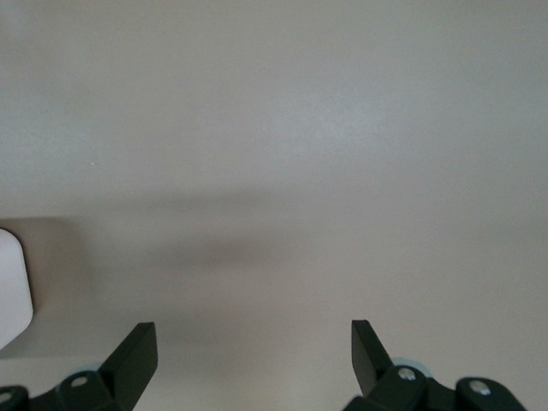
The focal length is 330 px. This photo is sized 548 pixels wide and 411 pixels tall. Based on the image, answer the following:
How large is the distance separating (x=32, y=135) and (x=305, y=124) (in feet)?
1.485

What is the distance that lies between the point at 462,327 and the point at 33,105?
0.825 metres

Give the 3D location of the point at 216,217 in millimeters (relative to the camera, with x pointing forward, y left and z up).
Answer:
(562, 101, -19)

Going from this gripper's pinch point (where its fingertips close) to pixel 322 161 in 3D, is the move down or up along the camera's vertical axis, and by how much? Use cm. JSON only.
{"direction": "up", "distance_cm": 13.4}

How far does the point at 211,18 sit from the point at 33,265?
51.8cm

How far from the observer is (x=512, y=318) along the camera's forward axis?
1.911 ft

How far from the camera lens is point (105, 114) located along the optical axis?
0.538 metres

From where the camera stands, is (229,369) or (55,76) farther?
(229,369)

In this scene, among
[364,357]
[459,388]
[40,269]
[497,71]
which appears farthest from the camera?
[40,269]

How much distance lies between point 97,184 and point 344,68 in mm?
450

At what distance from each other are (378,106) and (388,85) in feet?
0.118

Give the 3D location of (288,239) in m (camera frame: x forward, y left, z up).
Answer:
(0.566, -0.022, -0.055)

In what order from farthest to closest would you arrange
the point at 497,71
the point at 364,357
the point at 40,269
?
1. the point at 40,269
2. the point at 497,71
3. the point at 364,357

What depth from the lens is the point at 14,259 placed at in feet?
1.785

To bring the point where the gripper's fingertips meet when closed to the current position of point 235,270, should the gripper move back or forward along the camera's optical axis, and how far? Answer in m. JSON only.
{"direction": "forward", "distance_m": 0.411}

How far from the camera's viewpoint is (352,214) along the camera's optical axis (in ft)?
1.831

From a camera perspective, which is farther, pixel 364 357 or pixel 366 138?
pixel 366 138

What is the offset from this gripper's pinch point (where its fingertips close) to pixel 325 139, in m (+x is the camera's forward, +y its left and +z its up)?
(0.376, -0.092, 0.170)

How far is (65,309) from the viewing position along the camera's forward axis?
59.0cm

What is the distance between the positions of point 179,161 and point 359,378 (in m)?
0.473

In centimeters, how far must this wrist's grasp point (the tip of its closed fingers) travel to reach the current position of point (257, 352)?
48.0

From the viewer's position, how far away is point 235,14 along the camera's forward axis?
0.513 meters

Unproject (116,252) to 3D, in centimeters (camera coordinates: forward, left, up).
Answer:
(57.3, 27.8, -7.9)

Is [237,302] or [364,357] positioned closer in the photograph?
[364,357]

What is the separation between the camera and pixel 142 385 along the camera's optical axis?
13.3 cm

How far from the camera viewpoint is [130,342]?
0.464ft

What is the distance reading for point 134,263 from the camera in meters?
0.575
